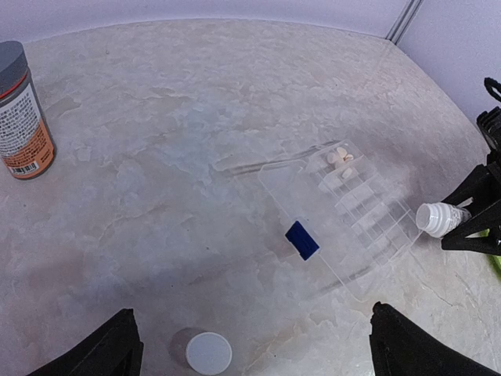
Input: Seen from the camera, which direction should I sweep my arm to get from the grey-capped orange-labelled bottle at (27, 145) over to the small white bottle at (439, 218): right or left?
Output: Right
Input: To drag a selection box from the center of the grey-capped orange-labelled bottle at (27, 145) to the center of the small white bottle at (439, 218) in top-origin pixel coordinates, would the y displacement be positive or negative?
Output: Positive
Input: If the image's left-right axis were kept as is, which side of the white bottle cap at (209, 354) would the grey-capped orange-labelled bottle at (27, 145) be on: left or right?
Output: Left
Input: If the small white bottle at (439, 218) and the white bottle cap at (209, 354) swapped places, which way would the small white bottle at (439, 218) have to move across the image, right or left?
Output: Left
